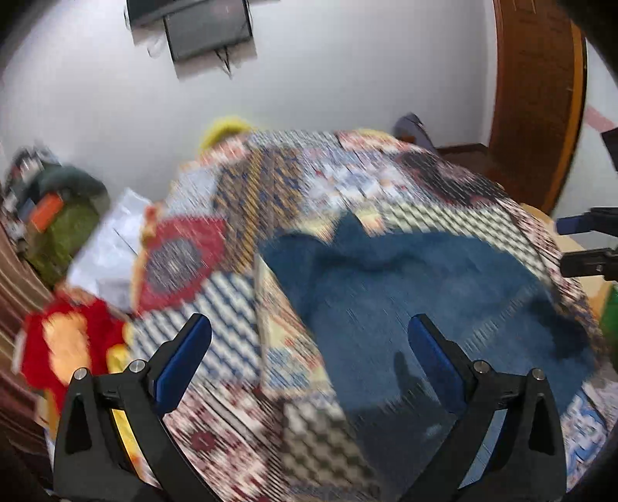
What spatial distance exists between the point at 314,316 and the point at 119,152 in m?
1.443

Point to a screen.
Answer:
(208, 30)

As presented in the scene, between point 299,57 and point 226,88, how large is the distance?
419 millimetres

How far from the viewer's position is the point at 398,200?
0.332 m

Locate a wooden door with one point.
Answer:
(537, 96)

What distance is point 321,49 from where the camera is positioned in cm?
94.6

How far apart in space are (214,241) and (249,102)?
1.029 meters

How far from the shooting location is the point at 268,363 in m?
0.246

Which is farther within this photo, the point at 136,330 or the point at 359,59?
the point at 359,59

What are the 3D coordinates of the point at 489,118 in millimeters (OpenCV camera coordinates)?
(1637, -1179, 1436)

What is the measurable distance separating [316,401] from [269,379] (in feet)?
0.197

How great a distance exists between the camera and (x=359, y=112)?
127.2 cm

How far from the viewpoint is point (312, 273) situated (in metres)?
0.256

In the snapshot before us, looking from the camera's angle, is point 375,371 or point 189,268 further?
point 189,268

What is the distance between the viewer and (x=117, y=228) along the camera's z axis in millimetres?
565

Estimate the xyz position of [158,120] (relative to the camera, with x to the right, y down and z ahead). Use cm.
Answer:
(-81.3, -68.6, 94.3)

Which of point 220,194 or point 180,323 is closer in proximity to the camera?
point 180,323

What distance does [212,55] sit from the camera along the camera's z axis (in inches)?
32.09

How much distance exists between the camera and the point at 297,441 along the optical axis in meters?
0.170
